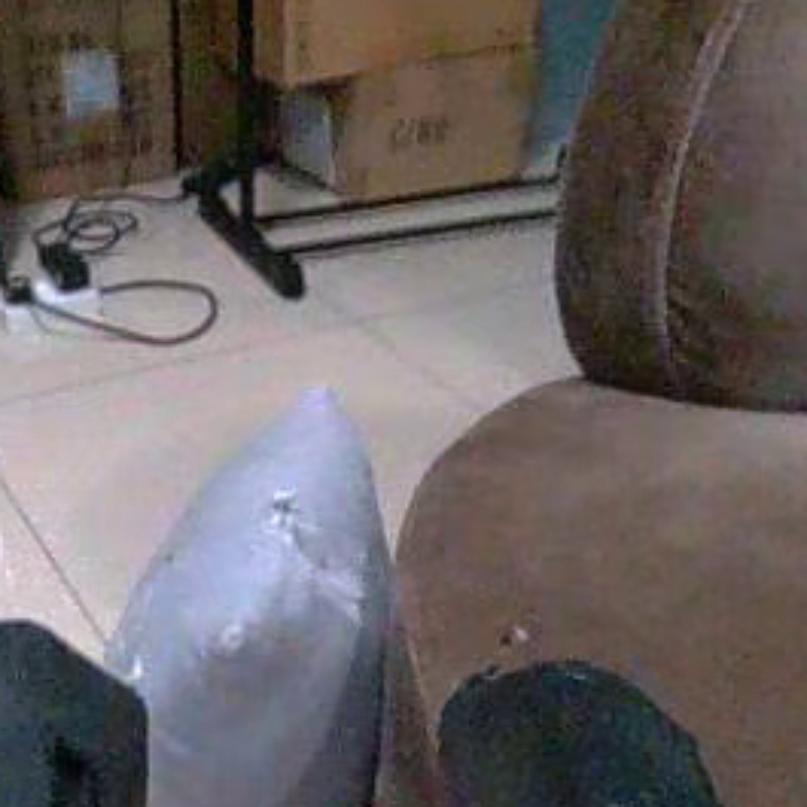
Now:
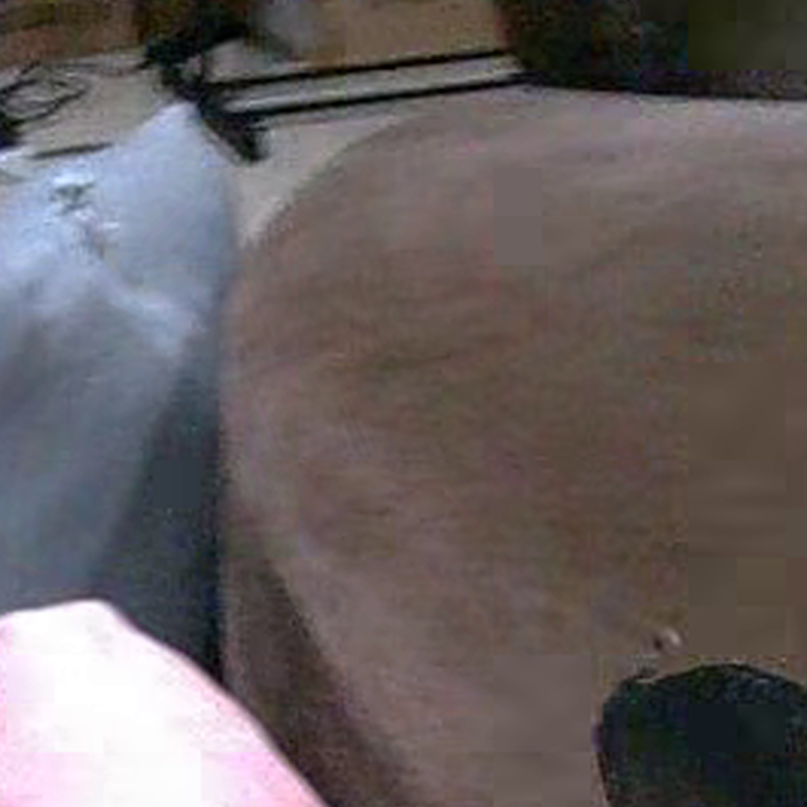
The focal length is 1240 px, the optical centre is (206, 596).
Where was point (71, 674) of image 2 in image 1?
out of view
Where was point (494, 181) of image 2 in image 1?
[591, 520]
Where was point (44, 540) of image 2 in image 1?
[273, 765]
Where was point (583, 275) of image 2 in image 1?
[664, 622]
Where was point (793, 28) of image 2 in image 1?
[788, 363]
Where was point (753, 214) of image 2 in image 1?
[773, 576]
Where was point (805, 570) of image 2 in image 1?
out of view
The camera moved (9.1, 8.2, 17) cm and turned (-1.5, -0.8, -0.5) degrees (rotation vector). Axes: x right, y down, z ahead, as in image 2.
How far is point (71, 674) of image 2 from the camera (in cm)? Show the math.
In image 1: out of view, so can't triangulate
Depth by eye: about 28.6 cm
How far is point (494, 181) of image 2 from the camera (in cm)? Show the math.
In image 1: (591, 520)
Lens distortion: small
Corrected for the turn = (591, 520) rotated by (1.5, 0.8, 0.5) degrees = (612, 490)
Disparity in y = 490 - 181 = 309 px
Pixels from centre = 490 - 596 = -106 px
Depth = (focal length * move down - pixels from centre * move ahead) / disparity = (1240 * 8.2 - (-106) * 17) / 309 = (10168 - (-1802)) / 309 = 11970 / 309 = 38.7 cm
